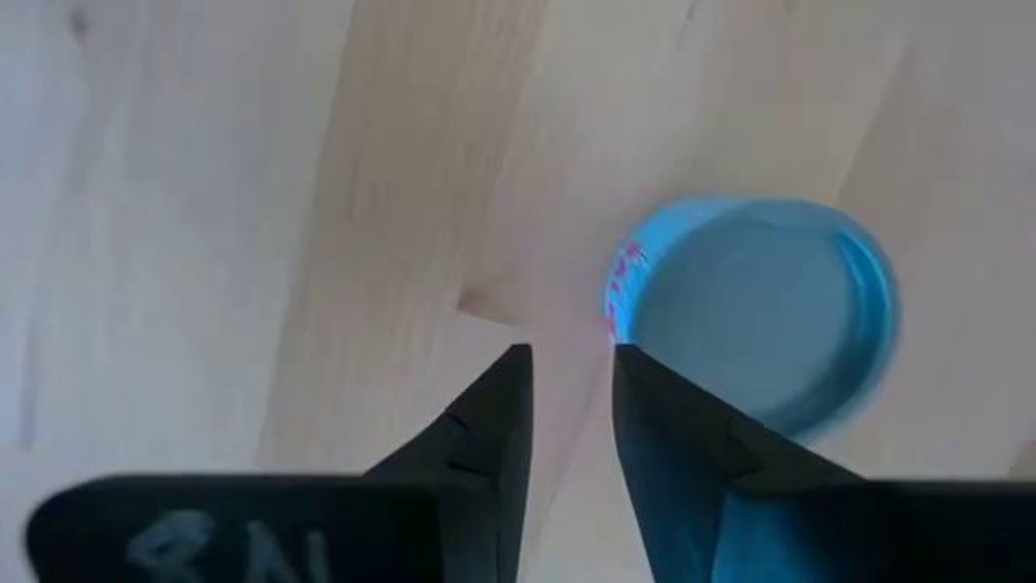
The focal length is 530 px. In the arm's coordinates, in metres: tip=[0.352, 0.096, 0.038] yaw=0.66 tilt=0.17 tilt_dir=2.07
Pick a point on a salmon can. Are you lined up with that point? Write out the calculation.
Salmon can: at (755, 316)
Spot straight below the gripper: (547, 322)
Error right in the image ≈ 0.056 m
Error up in the image ≈ 0.004 m
Image right, in the arm's axes = (cos(yaw), sin(yaw)) = (cos(0.66), sin(0.66)) = (0.790, 0.613)
Image up, in the arm's axes = (-sin(yaw), cos(yaw)) = (-0.613, 0.790)
Move = error right · image right + error up · image up = 0.056 · (0.790, 0.613) + 0.004 · (-0.613, 0.790) = (0.042, 0.037) m
Goal = tip + move = (0.352, 0.096) + (0.042, 0.037) = (0.394, 0.133) m
Length of the move = √(0.042² + 0.037²) = 0.056 m
Lined up (within 0.02 m)? 0.056 ≥ 0.02, so no
